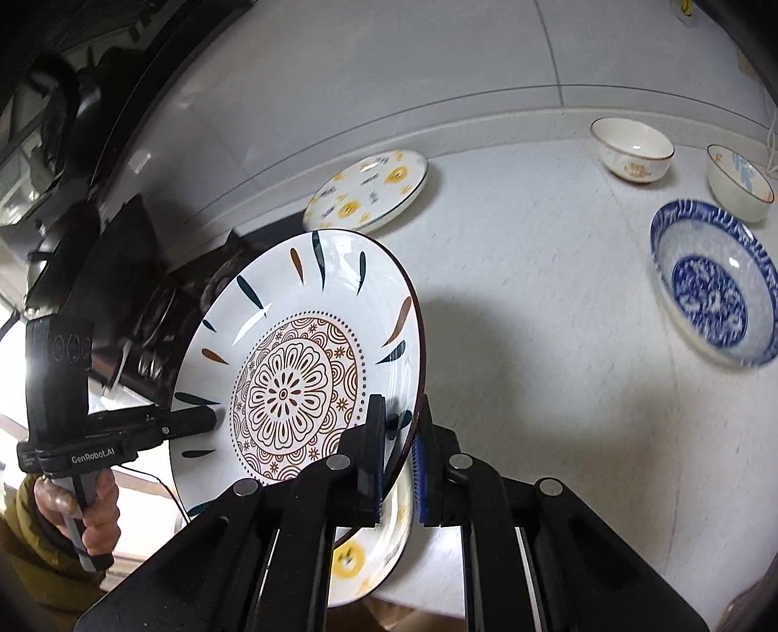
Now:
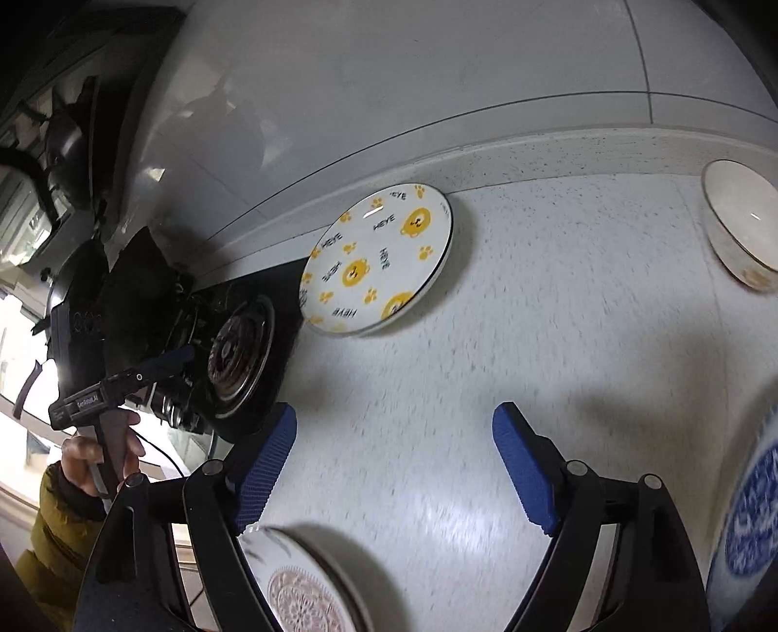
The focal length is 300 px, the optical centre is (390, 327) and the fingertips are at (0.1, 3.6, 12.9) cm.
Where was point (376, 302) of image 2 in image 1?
[368, 220]
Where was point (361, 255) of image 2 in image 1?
[353, 199]
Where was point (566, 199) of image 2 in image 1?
[502, 155]
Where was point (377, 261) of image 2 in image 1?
[367, 200]
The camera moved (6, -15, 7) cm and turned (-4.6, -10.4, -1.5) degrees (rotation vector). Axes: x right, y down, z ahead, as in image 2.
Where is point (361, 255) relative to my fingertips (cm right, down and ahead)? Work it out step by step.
In image 1: (353, 199)
Lens distortion: too large to triangulate
Estimated depth ≈ 35.7 cm
Right of the camera ≈ -3.5 cm
Down from the camera ≈ -8.8 cm
Offset = (right, down, depth) − fingertips = (-3.5, -8.8, 35.7) − (0.1, 3.6, 12.9) = (-3.6, -12.4, 22.8) cm
Is that point where the fingertips would close? no
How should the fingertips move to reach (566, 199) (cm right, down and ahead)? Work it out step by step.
In image 1: (502, 155)
Lens distortion: too large to triangulate
Estimated depth ≈ 23.2 cm
Right of the camera ≈ 16.9 cm
Down from the camera ≈ -12.4 cm
Offset = (right, down, depth) − fingertips = (16.9, -12.4, 23.2) − (0.1, 3.6, 12.9) = (16.8, -16.0, 10.3) cm
Is that point where the fingertips would close? no
